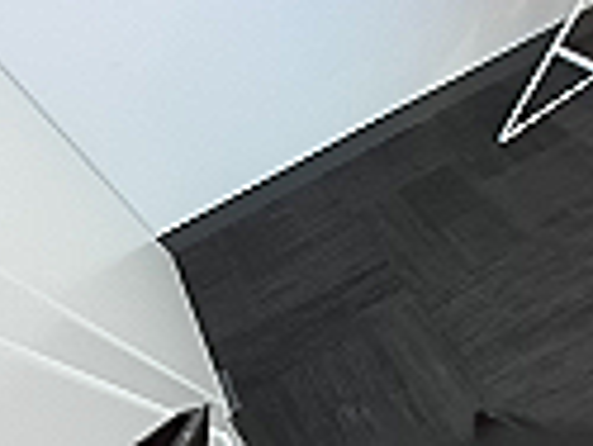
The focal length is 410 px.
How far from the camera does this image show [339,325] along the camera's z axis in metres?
1.06

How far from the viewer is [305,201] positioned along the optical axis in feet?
4.26

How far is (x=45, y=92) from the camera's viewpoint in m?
0.81

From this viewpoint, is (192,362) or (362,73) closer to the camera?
(192,362)

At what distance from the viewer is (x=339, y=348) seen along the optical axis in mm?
1027

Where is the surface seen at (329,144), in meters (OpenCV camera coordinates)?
(0.102, -0.244, 1.307)

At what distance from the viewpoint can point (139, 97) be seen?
91.6cm

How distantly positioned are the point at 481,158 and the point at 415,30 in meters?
0.41

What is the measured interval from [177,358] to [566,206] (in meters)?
1.04

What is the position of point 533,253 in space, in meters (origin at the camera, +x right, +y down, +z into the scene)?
(0.588, 0.077, 1.068)

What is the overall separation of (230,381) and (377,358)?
0.37 metres

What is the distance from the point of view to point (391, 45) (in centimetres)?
115.7

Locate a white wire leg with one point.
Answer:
(581, 73)

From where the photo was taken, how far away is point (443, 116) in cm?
137.8

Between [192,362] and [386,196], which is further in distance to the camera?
[386,196]

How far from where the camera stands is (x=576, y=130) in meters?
1.25

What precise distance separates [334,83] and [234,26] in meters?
0.35

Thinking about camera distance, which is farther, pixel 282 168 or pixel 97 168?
pixel 282 168
